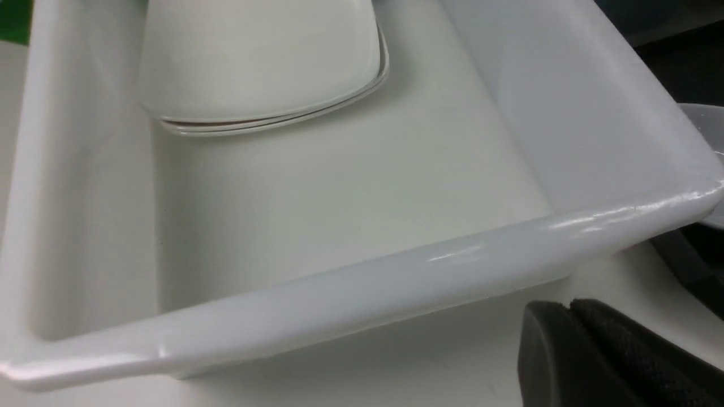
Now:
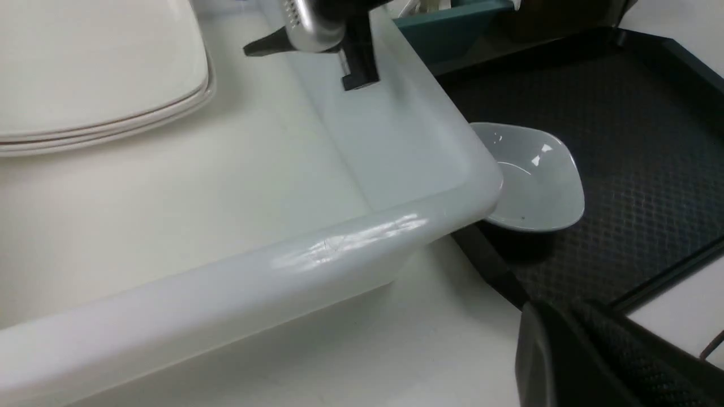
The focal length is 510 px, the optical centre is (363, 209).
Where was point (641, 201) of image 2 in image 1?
out of view
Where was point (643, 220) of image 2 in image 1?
out of view
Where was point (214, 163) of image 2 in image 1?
[384, 147]
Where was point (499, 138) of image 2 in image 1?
[704, 119]
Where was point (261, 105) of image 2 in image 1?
[431, 87]
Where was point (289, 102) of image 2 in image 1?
[460, 82]
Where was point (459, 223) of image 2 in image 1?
[663, 228]
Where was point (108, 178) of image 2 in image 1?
[291, 160]
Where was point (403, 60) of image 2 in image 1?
[599, 38]
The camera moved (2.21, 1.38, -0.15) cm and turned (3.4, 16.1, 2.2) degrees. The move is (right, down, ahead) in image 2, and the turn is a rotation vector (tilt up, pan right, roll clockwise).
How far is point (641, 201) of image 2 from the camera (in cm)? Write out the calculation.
In image 1: out of view, so can't triangulate
Depth ≈ 52.0 cm
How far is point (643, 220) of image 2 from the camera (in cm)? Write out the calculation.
In image 1: out of view, so can't triangulate
Depth ≈ 50.5 cm
